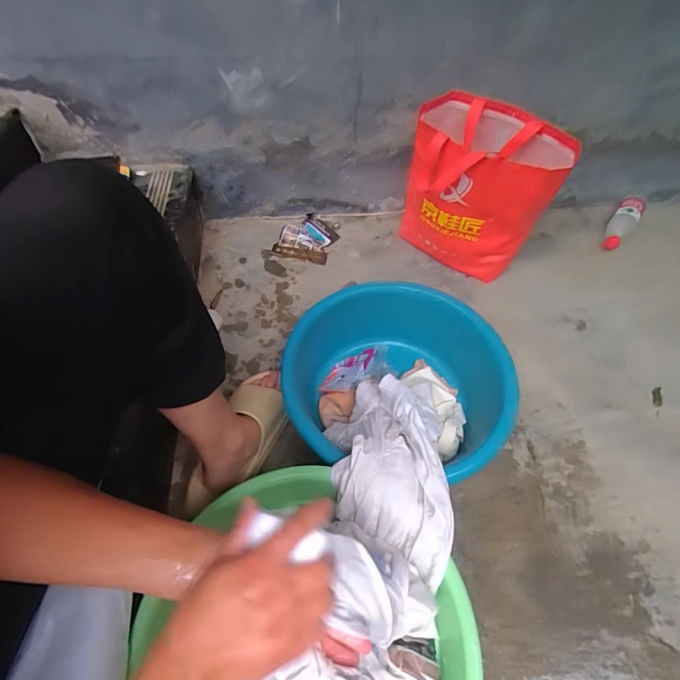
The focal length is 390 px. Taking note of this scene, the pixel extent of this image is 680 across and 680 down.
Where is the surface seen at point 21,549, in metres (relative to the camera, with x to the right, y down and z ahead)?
(-0.239, 0.157, 0.296)

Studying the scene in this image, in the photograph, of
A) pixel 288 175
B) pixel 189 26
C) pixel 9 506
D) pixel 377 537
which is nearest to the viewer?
pixel 9 506

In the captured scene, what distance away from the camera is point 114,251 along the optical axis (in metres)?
0.36

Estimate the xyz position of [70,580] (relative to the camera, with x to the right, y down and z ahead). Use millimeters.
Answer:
(-213, 190, 312)

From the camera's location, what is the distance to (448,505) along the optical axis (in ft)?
1.65

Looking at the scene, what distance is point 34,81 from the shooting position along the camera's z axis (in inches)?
28.91

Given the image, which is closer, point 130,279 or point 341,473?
point 130,279

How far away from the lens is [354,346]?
2.628 ft

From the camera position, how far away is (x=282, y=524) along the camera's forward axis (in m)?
0.34

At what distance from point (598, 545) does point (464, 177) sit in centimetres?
66.1

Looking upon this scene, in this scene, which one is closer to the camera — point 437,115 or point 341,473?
point 341,473

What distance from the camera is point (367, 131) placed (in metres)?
0.88

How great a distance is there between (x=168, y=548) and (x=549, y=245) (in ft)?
3.43

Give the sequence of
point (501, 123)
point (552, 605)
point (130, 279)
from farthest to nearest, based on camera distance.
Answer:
point (501, 123), point (552, 605), point (130, 279)

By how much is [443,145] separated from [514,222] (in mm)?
217

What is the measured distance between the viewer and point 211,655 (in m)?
0.28

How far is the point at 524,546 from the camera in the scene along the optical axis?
2.037ft

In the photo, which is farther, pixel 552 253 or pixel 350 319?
pixel 552 253

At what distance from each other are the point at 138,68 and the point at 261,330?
21.70 inches

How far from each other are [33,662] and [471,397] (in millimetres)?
698

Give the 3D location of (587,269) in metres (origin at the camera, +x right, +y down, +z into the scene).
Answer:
(0.615, -0.176, 0.980)

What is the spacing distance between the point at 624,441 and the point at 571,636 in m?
0.35

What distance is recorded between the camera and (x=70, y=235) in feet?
1.14
